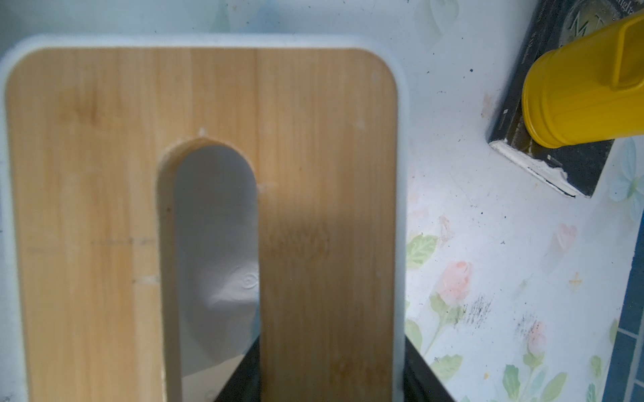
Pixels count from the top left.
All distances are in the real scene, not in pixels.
range point <309, 235> to point <487, 102>: 28 cm.
distance camera to point <366, 99>: 7 cm.
farther target (point <187, 71>, point <487, 102>): Point <487, 102>.
excess range of point <507, 167> relative to point <154, 232>: 19 cm.
sensor-to-point <155, 317> distance: 7 cm.
lens-to-point <309, 235> distance: 6 cm.
real distance point <155, 317> to point <187, 71>: 7 cm.
point <507, 167> / point <366, 99> distance: 27 cm.
